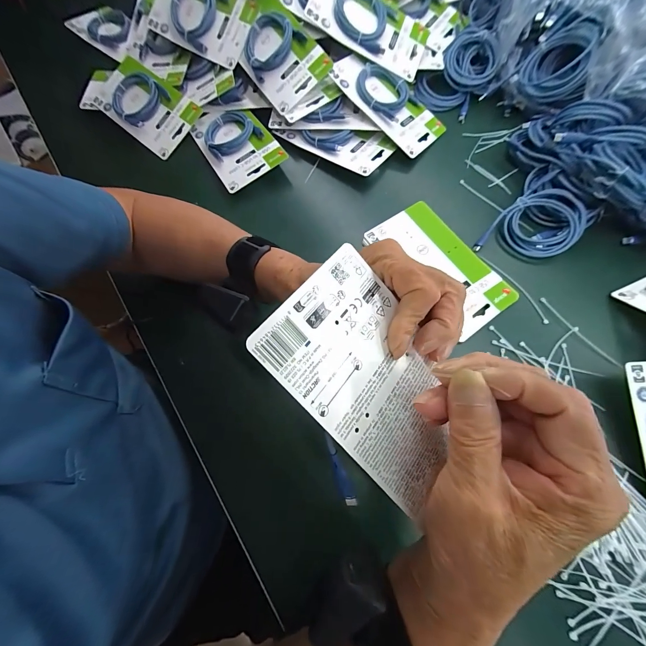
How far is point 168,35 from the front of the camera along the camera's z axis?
1.604 ft

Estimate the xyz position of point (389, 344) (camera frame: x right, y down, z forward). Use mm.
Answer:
(43, 14, 192)

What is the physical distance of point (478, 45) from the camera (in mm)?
460

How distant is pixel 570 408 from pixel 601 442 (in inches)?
0.66

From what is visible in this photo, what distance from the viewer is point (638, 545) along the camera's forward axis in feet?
0.863

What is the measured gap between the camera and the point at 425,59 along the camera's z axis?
0.470 m

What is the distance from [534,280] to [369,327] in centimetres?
39.0

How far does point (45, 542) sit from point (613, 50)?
0.714 m

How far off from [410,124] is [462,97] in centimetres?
11.9

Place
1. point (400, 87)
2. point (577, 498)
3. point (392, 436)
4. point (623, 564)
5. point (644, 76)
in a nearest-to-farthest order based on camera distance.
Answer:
point (577, 498) < point (392, 436) < point (623, 564) < point (644, 76) < point (400, 87)

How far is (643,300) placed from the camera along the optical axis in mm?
334

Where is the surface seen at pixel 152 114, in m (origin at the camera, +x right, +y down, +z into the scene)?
(-0.272, -0.334, 0.473)

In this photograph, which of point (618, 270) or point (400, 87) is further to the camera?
point (400, 87)

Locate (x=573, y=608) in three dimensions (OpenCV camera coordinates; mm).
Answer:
(215, 245, 253)

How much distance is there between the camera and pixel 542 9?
0.394m

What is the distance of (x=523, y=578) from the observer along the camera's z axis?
0.432ft

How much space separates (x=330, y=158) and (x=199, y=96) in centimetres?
24.9

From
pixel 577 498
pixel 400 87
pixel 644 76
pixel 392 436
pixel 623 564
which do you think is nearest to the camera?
pixel 577 498

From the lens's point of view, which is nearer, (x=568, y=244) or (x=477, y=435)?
(x=477, y=435)

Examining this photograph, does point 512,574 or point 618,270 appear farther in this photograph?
point 618,270

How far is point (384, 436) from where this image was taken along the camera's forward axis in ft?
0.601

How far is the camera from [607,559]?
0.860 feet

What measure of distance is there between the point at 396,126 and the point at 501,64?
191 millimetres
